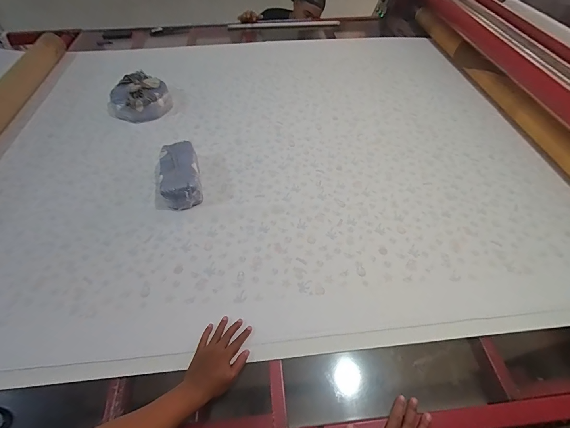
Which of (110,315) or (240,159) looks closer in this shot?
(110,315)

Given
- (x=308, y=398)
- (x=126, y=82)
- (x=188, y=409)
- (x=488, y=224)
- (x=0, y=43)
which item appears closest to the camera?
(x=188, y=409)

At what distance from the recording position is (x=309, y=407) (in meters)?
1.004

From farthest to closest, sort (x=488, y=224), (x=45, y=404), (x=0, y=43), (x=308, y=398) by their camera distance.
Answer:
(x=0, y=43) > (x=308, y=398) > (x=488, y=224) > (x=45, y=404)

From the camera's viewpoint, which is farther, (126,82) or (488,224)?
(126,82)

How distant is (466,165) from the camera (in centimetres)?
107.3

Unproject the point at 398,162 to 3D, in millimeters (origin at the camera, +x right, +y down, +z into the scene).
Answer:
(405, -185, 1082)

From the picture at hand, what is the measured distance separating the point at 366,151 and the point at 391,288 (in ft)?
1.790

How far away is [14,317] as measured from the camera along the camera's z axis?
73.4cm

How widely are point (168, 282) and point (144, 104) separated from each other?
791 mm

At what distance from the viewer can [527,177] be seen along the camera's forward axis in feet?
3.375

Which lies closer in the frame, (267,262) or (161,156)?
(267,262)

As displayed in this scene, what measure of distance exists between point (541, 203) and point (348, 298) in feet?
2.392

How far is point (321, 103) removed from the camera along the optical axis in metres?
1.334

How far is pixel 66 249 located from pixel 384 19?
2.361m

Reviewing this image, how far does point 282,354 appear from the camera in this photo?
67.0 centimetres

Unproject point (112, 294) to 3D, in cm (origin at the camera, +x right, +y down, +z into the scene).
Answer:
(-43.5, 20.2, 76.3)

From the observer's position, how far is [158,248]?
85.3 cm

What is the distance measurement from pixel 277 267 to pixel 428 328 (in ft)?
1.267

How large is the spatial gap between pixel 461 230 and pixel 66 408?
1058 mm

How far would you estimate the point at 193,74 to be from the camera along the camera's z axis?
1504mm

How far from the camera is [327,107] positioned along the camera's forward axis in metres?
1.307

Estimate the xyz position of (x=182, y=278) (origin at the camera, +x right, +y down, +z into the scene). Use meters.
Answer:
(-0.265, 0.166, 0.785)
